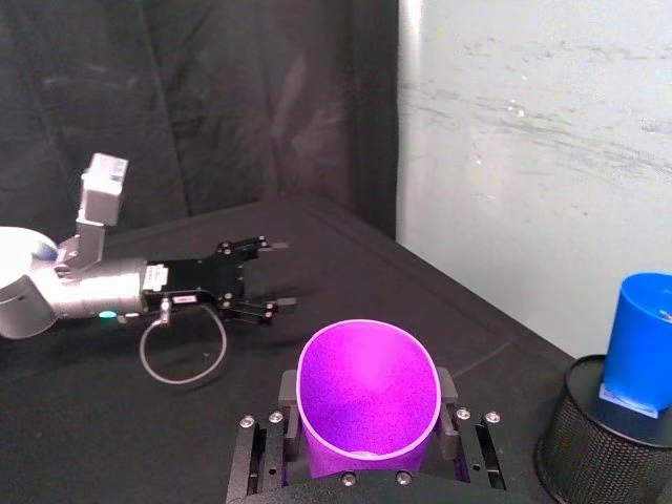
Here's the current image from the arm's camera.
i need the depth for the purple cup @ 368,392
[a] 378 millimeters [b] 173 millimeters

b

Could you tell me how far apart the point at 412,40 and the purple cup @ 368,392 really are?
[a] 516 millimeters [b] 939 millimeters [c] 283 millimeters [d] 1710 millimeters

b

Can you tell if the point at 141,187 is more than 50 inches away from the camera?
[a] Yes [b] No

b

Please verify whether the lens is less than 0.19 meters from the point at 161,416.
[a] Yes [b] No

b

